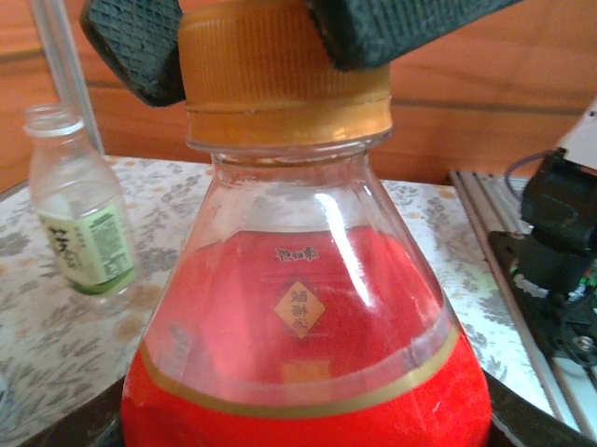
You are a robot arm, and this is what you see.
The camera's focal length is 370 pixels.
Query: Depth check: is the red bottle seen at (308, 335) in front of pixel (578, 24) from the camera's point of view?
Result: yes
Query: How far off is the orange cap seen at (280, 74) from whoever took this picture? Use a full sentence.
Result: Looking through the camera, the orange cap seen at (280, 74) is about 5.9 cm away.
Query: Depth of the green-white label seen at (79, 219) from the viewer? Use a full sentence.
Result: Looking through the camera, the green-white label seen at (79, 219) is about 30.2 cm away.
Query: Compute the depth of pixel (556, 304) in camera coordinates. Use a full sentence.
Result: The depth of pixel (556, 304) is 37.1 cm.
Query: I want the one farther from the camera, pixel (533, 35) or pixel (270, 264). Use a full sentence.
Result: In this photo, of pixel (533, 35) and pixel (270, 264), the more distant one is pixel (533, 35).
